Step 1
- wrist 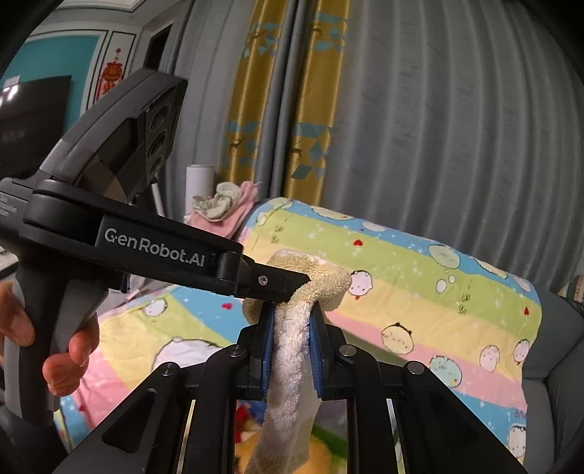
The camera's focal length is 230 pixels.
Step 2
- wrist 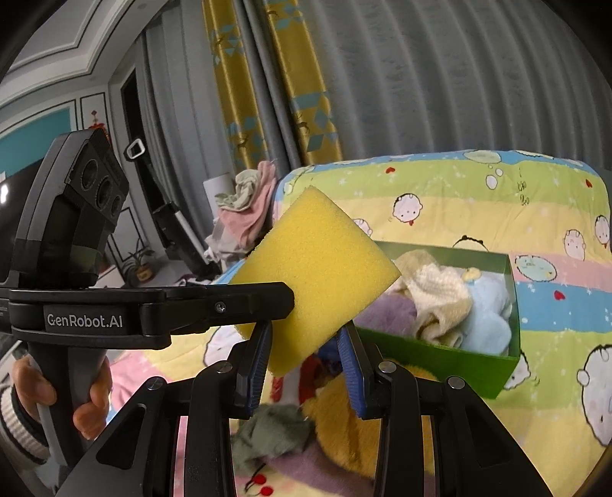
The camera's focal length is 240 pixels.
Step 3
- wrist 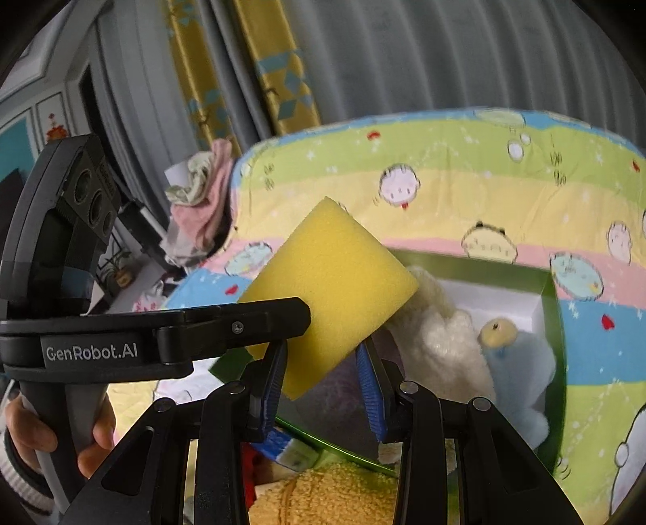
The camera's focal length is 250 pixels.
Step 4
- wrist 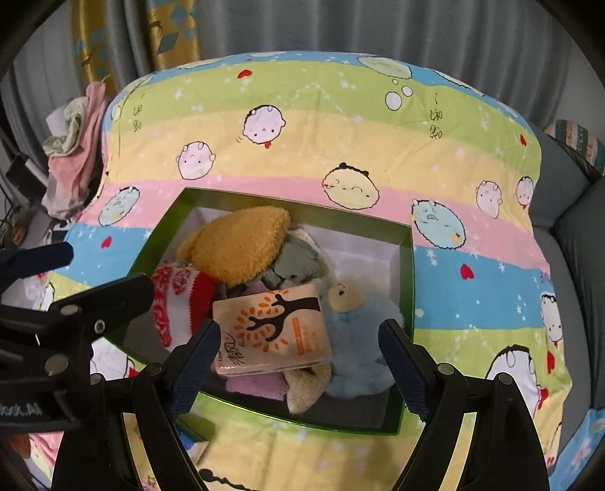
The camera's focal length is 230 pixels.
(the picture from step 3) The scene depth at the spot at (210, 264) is 0.506m.
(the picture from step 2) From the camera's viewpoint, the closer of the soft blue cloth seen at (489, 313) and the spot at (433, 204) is the soft blue cloth seen at (489, 313).
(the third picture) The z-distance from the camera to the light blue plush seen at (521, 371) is 0.100m.
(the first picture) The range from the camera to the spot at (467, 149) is 0.645m.
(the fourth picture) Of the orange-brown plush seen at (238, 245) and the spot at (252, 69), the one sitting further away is the spot at (252, 69).
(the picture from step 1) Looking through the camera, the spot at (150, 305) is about 0.461m away.
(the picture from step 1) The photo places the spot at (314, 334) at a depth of 0.092m.
